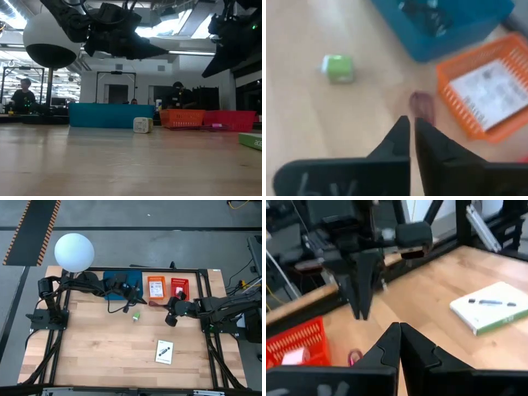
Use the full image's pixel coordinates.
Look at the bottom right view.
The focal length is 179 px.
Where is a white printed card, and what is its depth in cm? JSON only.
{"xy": [495, 307], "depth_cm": 32.0}
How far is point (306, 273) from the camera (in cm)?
25.5
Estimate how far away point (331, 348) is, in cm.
38.4
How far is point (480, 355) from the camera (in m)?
0.274
